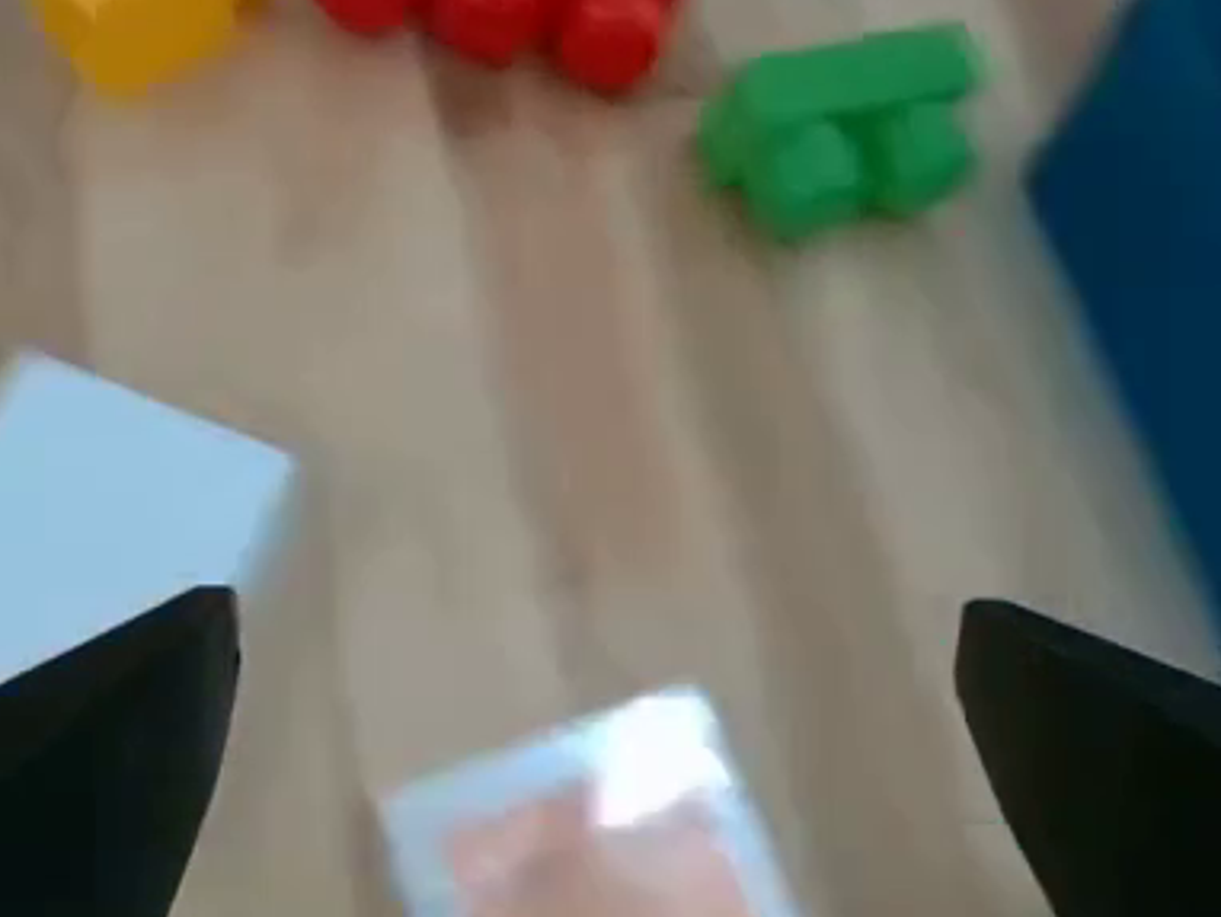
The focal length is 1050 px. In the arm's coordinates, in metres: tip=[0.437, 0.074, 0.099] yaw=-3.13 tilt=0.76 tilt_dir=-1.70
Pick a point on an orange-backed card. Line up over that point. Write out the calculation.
Orange-backed card: at (592, 886)
Spot straight below the gripper: (502, 748)
Offset right in the image ≈ 0.018 m
Offset up in the image ≈ -0.024 m
Image right, in the arm's axes = (cos(yaw), sin(yaw)) = (cos(-3.13), sin(-3.13)) = (-1.000, -0.012)
Image up, in the arm's axes = (-sin(yaw), cos(yaw)) = (0.012, -1.000)
Move = offset right × image right + offset up × image up = 0.018 × (-1.000, -0.012) + (-0.024) × (0.012, -1.000) = (-0.018, 0.024) m
Goal = tip + move = (0.437, 0.074) + (-0.018, 0.024) = (0.419, 0.098) m
Length of the move = √((-0.018)² + 0.024²) = 0.030 m
Lined up before the move (within 0.02 m)? 0.030 ≥ 0.02, so no
